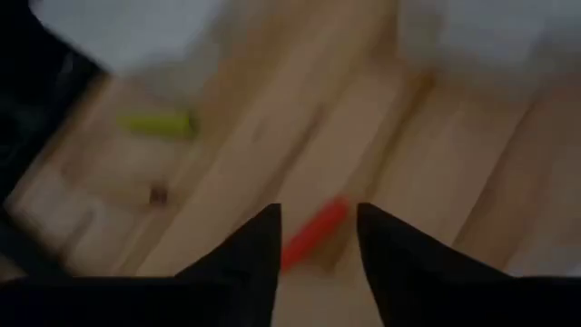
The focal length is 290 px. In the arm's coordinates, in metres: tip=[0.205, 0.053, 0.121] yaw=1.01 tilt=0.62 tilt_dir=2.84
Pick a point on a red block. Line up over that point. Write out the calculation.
Red block: pixel (312, 232)
Spot straight below the gripper: (336, 230)
Gap right in the picture: about -0.019 m
Gap up in the picture: about -0.003 m
Picture right, in the arm's axes = (cos(yaw), sin(yaw)) = (cos(1.01), sin(1.01)) = (0.532, 0.847)
Picture up, in the arm's axes = (-sin(yaw), cos(yaw)) = (-0.847, 0.532)
Move = gap right * picture right + gap up * picture up = -0.019 * (0.532, 0.847) + (-0.003) * (-0.847, 0.532) = (-0.008, -0.018) m
New position = tip + move = (0.205, 0.053) + (-0.008, -0.018) = (0.197, 0.035) m
Distance to move = sqrt((-0.008)^2 + (-0.018)^2) = 0.01970 m
Lined up before the move (within 0.02 m)? 0.01970 < 0.02, so yes
